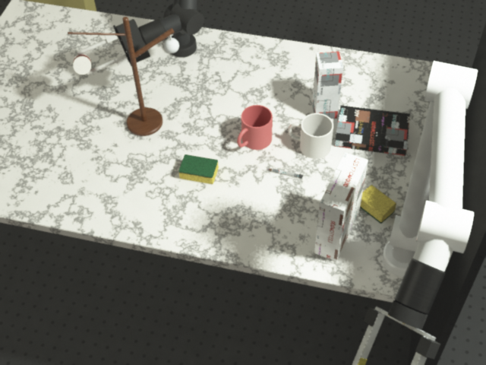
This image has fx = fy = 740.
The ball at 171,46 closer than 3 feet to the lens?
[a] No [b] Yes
[a]
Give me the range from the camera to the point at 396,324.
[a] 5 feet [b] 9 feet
[b]
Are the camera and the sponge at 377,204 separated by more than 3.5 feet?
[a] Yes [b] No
[a]
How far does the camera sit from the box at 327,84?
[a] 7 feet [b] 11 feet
[a]
